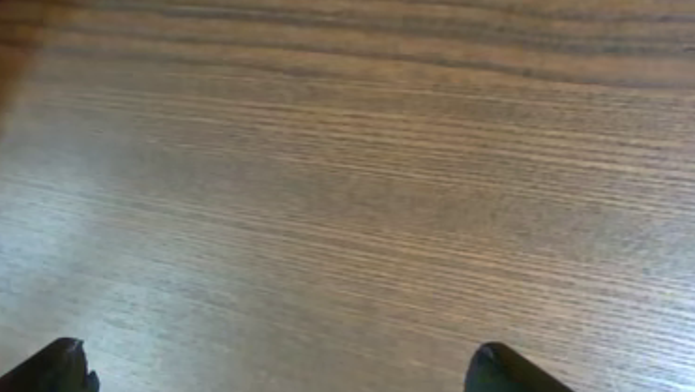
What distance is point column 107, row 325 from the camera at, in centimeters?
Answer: 30.6
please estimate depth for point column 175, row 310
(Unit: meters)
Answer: 0.289
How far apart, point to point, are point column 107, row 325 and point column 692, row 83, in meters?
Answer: 0.273
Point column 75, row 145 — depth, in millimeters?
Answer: 278
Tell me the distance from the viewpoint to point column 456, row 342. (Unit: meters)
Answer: 0.247
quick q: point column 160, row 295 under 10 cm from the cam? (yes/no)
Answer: no
